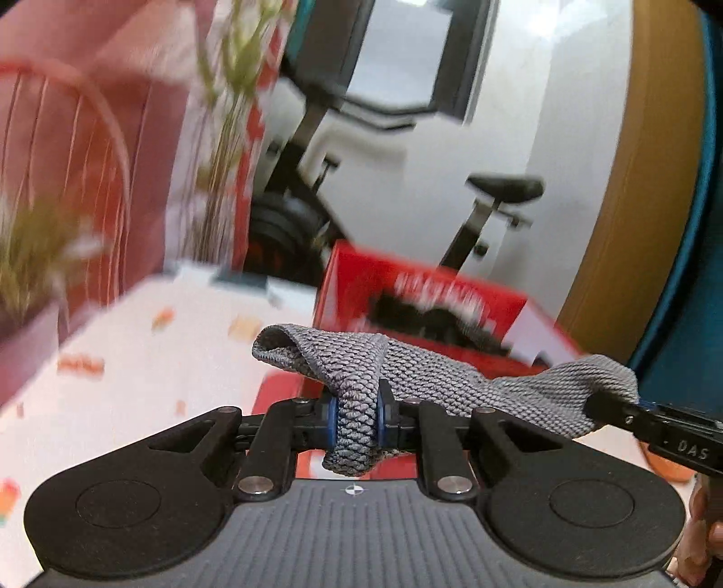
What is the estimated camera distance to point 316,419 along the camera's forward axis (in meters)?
0.094

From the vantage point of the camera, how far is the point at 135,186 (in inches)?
14.27

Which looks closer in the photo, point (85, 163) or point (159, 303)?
point (85, 163)

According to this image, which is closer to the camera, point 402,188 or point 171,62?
point 171,62

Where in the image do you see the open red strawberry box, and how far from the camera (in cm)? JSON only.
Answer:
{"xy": [420, 289], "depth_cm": 45.9}

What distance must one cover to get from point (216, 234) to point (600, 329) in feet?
3.224

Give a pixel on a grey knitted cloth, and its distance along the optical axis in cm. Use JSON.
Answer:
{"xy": [433, 375], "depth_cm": 14.9}

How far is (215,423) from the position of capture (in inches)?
3.18

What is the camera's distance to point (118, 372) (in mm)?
289

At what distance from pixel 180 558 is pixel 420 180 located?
49.51 inches

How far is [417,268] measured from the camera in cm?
44.8

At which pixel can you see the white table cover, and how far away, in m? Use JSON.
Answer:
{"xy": [135, 343], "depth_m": 0.339}

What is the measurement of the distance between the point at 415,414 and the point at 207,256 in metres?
0.683

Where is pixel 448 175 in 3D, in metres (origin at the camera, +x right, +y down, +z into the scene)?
(0.345, -0.471, 1.150)

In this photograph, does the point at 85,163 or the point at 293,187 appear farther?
the point at 293,187

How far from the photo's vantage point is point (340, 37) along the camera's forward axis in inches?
42.13

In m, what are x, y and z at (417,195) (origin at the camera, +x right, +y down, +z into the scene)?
(0.230, -0.398, 1.182)

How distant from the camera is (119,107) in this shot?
26.3 cm

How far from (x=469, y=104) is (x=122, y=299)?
1271mm

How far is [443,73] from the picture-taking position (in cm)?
110.3
